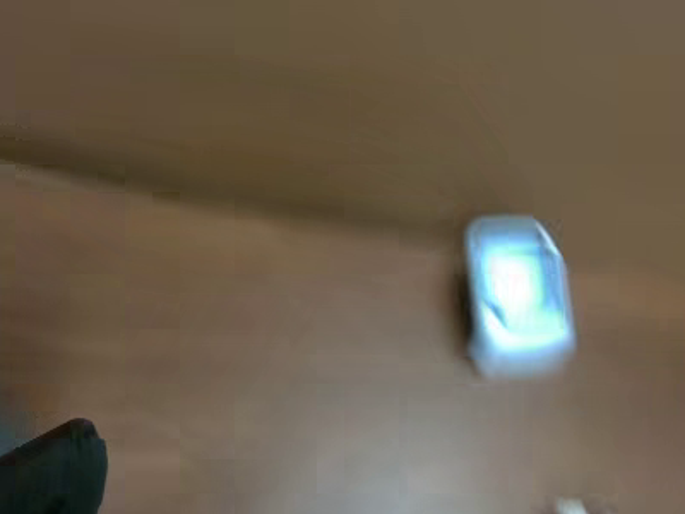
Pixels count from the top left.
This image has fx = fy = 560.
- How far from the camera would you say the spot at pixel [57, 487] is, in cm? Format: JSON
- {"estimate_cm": 8.5}
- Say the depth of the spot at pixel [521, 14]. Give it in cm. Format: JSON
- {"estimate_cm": 38.8}
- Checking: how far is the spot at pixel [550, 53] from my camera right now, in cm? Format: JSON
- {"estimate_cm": 41.0}
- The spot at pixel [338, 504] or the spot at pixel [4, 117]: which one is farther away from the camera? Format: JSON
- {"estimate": "spot at pixel [4, 117]"}
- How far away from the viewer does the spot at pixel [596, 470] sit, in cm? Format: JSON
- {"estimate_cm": 52.3}
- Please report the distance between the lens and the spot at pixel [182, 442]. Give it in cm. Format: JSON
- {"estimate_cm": 50.0}
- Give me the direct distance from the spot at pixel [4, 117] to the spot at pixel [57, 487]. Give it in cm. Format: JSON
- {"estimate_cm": 57.9}
